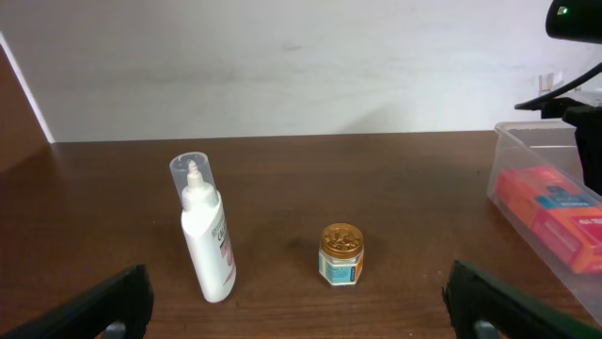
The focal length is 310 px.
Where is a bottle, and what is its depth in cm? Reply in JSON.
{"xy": [203, 219], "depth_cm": 24.0}
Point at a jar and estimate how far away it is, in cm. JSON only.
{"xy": [341, 244], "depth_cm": 28.3}
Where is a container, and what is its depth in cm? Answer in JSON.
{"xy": [538, 192], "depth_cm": 31.8}
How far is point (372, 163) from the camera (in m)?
0.516
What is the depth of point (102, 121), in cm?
62.2
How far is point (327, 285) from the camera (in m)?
0.302
